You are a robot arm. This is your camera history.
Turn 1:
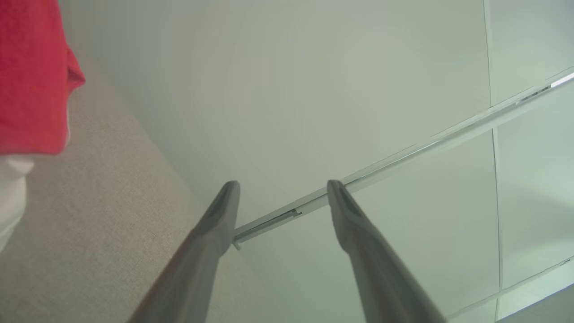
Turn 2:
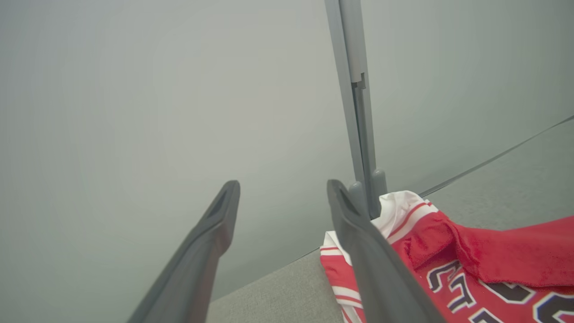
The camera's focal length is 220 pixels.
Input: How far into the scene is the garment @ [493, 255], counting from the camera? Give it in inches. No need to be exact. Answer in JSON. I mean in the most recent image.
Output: {"result_in": 8}
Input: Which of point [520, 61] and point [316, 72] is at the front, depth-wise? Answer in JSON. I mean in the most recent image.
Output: {"result": "point [316, 72]"}
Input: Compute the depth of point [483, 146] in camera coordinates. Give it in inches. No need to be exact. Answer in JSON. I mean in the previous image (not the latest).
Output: {"result_in": 31}
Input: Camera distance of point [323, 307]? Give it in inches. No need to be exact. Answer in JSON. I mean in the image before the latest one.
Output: {"result_in": 40}
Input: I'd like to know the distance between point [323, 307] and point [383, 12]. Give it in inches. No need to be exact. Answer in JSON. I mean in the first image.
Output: {"result_in": 46}
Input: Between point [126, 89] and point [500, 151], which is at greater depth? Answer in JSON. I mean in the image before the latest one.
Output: {"result": "point [500, 151]"}
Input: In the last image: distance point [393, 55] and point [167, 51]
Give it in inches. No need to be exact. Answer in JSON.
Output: {"result_in": 18}
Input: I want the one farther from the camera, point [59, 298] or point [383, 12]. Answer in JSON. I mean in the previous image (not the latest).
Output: {"result": "point [383, 12]"}
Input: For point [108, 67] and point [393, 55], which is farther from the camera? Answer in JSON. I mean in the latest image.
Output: {"result": "point [393, 55]"}
